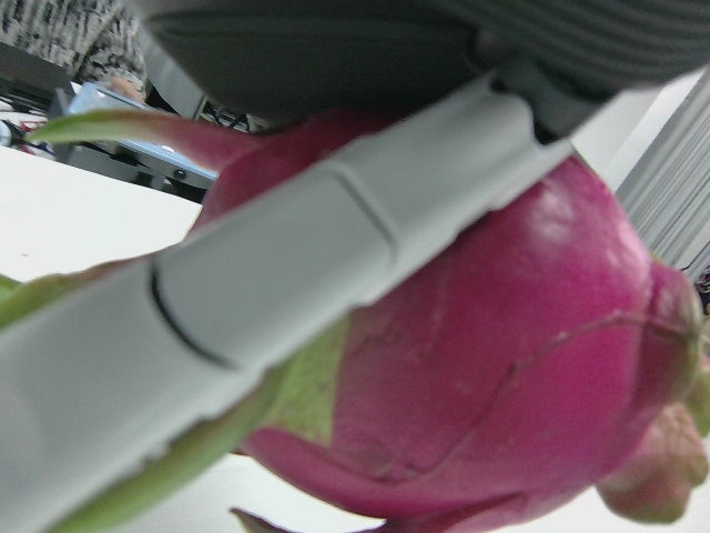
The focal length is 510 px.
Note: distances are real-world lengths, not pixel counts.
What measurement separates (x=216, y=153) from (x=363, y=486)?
0.068 metres

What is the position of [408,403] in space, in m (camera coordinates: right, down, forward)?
(0.009, 0.023, 0.085)

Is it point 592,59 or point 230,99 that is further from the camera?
point 230,99

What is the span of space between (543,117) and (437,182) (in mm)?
20

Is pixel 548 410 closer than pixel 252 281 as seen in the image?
No

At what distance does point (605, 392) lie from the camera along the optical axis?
87mm

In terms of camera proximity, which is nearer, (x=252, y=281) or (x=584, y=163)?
(x=252, y=281)

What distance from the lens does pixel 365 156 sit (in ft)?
0.220

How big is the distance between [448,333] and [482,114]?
0.034m

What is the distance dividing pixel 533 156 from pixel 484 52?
1.6 cm

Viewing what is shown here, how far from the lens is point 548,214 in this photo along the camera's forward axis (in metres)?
0.084

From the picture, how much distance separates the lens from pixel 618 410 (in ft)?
0.293

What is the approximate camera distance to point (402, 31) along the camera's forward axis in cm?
7.3

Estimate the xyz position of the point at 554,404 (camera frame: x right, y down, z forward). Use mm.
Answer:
(33, 23, 85)

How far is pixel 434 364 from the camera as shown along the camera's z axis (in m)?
0.083

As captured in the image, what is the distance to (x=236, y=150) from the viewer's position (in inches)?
3.73

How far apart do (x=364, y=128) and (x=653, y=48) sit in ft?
0.139

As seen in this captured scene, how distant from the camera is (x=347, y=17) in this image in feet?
0.240

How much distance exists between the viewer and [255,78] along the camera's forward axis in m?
0.088

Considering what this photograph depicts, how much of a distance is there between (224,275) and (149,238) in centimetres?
49.9

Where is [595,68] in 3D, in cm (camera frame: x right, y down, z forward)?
(3.1, -2.6, 6.7)
